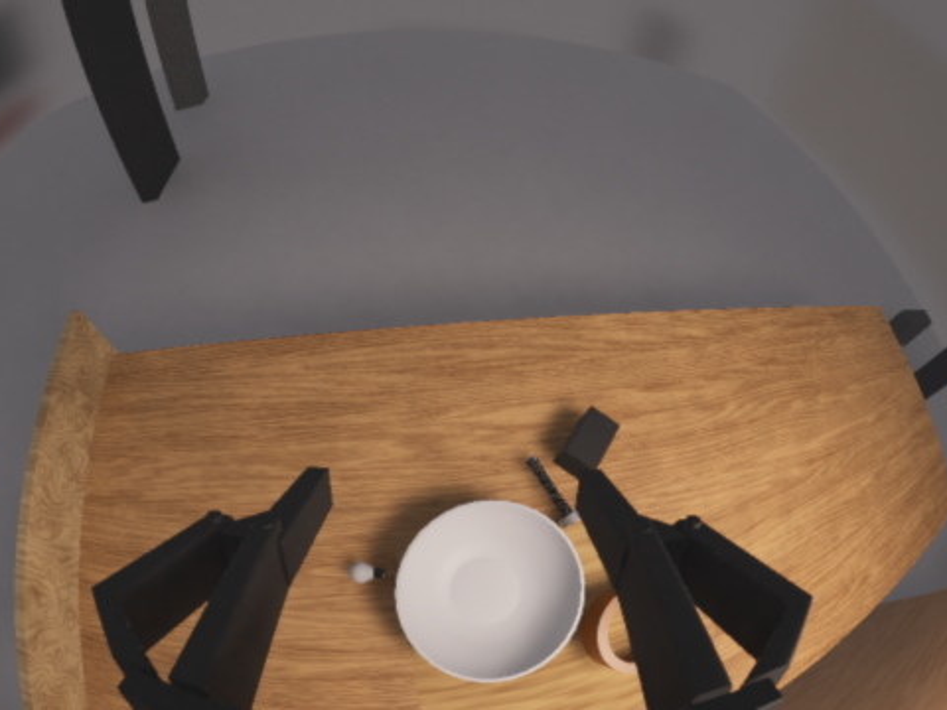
### If the hand keeps moving straight where it points, how far until the fingertips are level with the bowl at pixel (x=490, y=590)?
~217mm.

### Along the gripper frame's vertical axis, how far is the bowl from where the gripper points?
Down: 248mm.

### Forward distance along the approach axis, fingertips to point (x=500, y=428)?
~347mm.

### Starting from the current fingertip position, how should the arm move in the gripper frame to reach the bolt?
Right: 110mm, then down: 163mm, then forward: 279mm.

### Looking at the image, is the bulb situated on the gripper's left or right?
Left.

### Question for the scene: gripper goes 100mm ahead in its facing direction — is the bulb still beyond it?
Yes.

### Determine the axial distance between the fingertips and the block.
~295mm.

